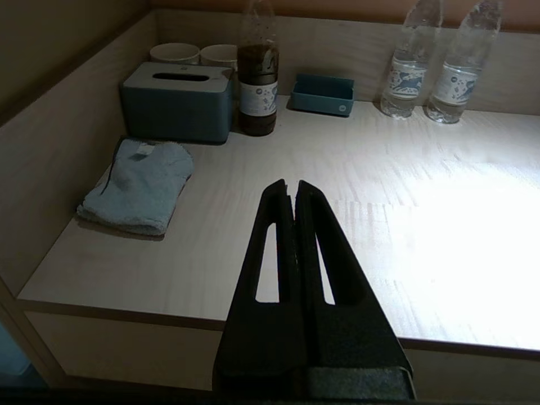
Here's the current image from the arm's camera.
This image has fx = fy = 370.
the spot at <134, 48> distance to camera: 23.1 inches
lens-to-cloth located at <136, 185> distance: 18.1 inches
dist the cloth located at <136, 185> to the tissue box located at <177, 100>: 6.3 inches
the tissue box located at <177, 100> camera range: 21.5 inches
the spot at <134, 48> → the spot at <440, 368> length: 24.1 inches
